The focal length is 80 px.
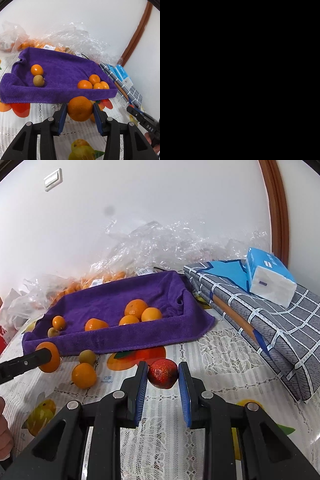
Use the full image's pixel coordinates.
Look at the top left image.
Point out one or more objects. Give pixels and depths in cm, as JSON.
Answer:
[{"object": "purple towel-lined tray", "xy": [56, 95], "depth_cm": 14.0}, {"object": "tan longan", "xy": [38, 81], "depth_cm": 14.6}]

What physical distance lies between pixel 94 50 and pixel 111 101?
35.4cm

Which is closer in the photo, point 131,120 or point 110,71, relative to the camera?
point 131,120

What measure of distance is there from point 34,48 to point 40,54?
0.117 feet

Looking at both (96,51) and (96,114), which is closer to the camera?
(96,114)

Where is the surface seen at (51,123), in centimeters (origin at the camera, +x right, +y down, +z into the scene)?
(-3.1, 4.5, 6.6)

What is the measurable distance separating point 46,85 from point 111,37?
57.8cm

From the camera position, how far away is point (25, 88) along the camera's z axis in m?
0.105

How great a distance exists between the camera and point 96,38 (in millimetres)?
465

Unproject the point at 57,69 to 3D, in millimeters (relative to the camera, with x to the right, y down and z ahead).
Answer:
(-76, -36, 246)

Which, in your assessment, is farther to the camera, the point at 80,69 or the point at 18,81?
the point at 80,69

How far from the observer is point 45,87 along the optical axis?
0.166 meters

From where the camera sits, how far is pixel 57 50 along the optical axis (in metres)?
0.323

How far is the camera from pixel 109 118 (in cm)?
7.3

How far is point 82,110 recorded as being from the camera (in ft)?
0.334

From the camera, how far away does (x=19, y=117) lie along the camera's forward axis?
0.290ft

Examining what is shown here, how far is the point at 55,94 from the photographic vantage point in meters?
0.137

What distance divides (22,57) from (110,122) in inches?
9.10
